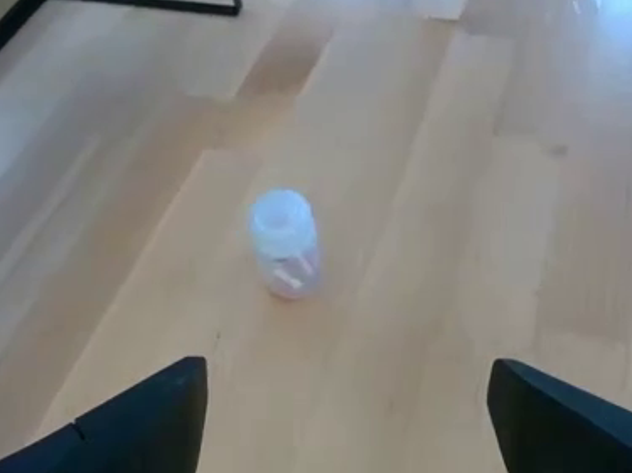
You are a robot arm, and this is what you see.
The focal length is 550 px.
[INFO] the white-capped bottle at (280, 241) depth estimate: 27.2 cm.
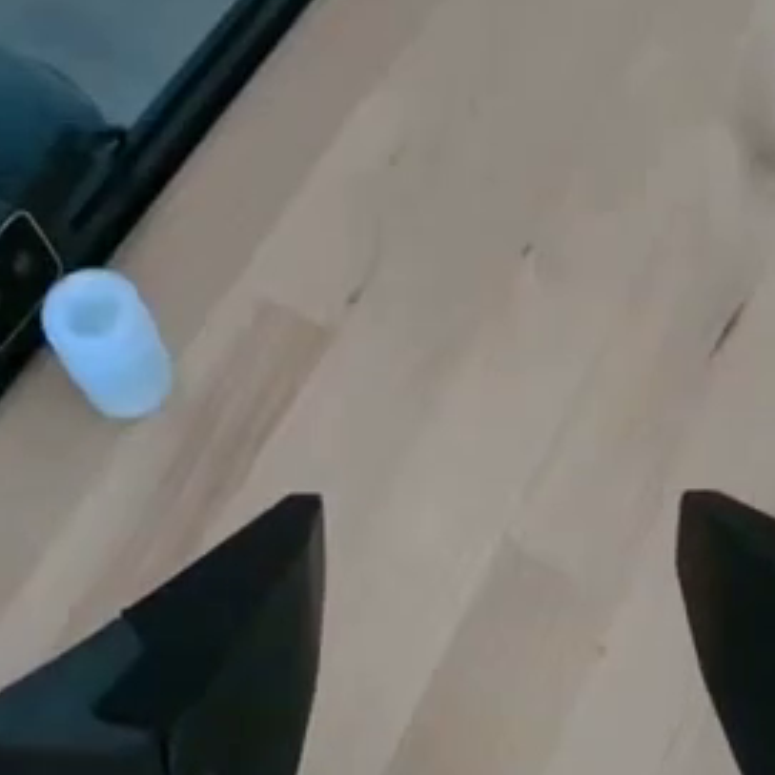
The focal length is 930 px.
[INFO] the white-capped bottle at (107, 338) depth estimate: 29.7 cm.
